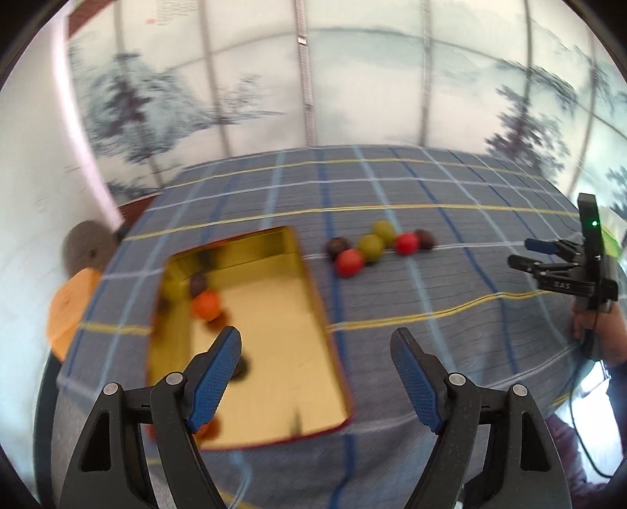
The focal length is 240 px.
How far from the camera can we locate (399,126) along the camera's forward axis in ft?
2.836

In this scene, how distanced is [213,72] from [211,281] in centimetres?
110.3

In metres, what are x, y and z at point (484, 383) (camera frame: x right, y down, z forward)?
(0.178, 0.124, 0.181)

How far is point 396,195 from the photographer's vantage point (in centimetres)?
42.8

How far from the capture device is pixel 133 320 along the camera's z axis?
26.8cm

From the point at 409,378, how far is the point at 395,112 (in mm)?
1045

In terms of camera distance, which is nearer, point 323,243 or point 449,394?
point 449,394

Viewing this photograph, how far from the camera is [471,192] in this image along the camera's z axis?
0.438m

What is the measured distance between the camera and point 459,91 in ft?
2.215

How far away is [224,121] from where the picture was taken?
98.6 cm

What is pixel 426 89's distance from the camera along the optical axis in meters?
0.719

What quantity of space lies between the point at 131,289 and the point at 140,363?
145mm

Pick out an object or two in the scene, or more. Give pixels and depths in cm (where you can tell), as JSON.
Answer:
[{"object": "gold-lined tin", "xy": [274, 392], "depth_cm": 20.6}, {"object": "white wall", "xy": [35, 176]}]

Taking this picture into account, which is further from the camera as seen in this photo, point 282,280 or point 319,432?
point 282,280

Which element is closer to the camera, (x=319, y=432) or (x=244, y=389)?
(x=319, y=432)

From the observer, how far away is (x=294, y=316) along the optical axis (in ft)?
0.873

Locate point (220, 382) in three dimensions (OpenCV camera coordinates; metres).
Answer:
(-0.038, 0.048, 0.084)

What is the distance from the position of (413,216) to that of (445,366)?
0.853 feet
